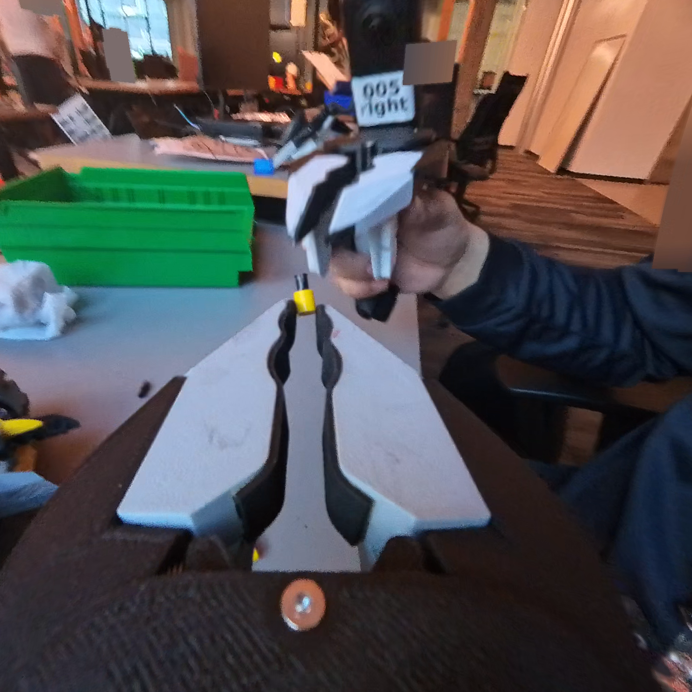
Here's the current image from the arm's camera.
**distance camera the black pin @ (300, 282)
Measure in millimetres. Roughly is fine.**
approx. 141 mm

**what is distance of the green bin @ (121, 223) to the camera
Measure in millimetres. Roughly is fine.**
approx. 394 mm

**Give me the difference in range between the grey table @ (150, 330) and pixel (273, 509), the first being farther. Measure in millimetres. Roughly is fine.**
approx. 302 mm

